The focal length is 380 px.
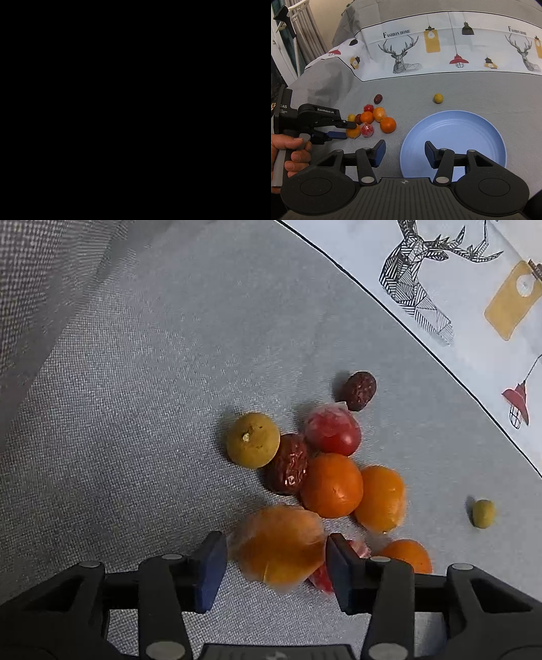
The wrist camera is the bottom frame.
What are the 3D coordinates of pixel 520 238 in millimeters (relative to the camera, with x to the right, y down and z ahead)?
(330, -273, 370)

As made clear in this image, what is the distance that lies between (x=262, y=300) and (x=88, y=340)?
0.426 feet

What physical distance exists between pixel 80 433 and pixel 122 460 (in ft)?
0.075

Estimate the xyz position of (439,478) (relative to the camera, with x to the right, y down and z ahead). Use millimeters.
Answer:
(146, 32, 303)

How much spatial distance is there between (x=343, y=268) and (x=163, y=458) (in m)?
0.267

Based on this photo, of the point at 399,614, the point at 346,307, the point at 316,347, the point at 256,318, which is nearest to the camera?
the point at 399,614

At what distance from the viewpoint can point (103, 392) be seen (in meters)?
0.165

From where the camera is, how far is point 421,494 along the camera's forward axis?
0.280 m

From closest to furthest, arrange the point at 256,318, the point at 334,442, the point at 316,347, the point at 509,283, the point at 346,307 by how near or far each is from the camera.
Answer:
the point at 334,442, the point at 256,318, the point at 316,347, the point at 346,307, the point at 509,283

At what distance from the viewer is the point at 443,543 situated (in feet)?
0.909

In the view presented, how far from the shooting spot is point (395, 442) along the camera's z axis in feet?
0.927

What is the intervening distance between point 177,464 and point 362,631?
145 millimetres

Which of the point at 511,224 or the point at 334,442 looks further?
the point at 511,224

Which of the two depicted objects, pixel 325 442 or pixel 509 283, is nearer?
pixel 325 442

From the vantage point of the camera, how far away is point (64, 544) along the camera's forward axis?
5.24 inches

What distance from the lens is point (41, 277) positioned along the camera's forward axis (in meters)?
0.069

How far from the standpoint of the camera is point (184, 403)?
0.191 meters

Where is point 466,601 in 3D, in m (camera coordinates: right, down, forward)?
(0.044, 0.036, 0.072)

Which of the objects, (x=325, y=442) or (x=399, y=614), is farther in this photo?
(x=325, y=442)

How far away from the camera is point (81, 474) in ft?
0.484

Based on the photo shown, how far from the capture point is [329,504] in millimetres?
198

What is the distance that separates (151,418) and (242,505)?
0.206 ft

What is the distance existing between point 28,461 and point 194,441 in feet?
0.272
